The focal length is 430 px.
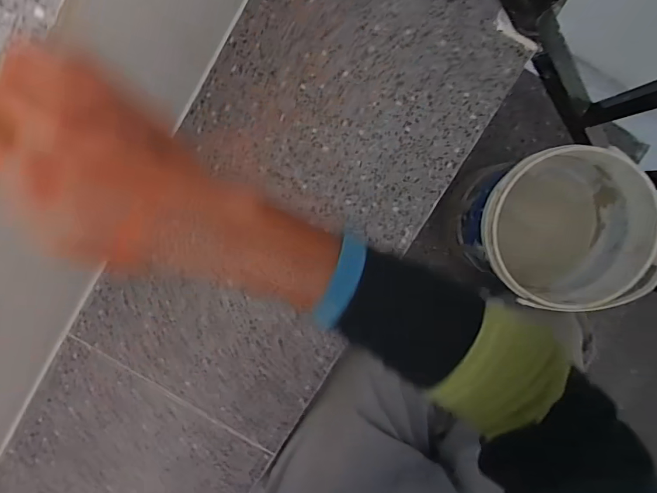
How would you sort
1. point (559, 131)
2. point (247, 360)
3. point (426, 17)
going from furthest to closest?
point (559, 131)
point (247, 360)
point (426, 17)

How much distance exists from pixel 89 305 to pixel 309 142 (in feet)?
1.009

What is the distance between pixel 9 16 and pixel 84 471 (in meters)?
0.495

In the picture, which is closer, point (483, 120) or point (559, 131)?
point (483, 120)

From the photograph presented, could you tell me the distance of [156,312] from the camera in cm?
47.0

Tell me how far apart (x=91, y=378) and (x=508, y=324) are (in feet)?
1.499

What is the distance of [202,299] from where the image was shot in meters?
0.471

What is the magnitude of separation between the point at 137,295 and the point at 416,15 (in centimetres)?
41.9

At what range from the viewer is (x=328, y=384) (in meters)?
0.481

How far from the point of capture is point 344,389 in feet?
1.562

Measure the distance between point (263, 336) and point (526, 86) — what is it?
527mm

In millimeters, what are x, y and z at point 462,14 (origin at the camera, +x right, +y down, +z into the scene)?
(133, -232, 434)

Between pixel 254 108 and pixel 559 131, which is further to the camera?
pixel 559 131

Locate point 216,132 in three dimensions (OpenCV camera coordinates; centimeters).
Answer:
(-12.0, -12.2, 44.8)

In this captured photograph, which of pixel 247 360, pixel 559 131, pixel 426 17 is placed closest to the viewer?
pixel 426 17

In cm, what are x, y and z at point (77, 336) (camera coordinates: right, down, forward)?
(-28.9, 10.3, 47.2)

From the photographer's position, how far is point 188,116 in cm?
44.3

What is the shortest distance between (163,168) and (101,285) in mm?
151

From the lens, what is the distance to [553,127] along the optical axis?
0.662 m

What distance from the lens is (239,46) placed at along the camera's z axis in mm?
435

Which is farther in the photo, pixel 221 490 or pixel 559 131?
pixel 559 131

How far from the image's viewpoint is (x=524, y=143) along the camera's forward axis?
65.4 cm

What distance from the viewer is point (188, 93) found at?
17.21 inches
